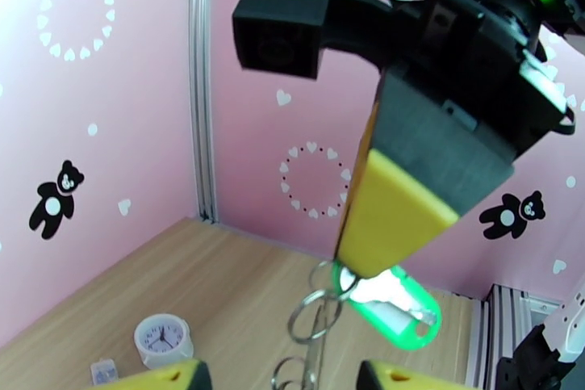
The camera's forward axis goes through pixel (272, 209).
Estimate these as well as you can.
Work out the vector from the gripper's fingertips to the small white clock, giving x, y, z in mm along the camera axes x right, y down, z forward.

(-183, 144, 361)

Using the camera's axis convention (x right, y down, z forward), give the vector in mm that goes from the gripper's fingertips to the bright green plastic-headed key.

(36, -15, 21)

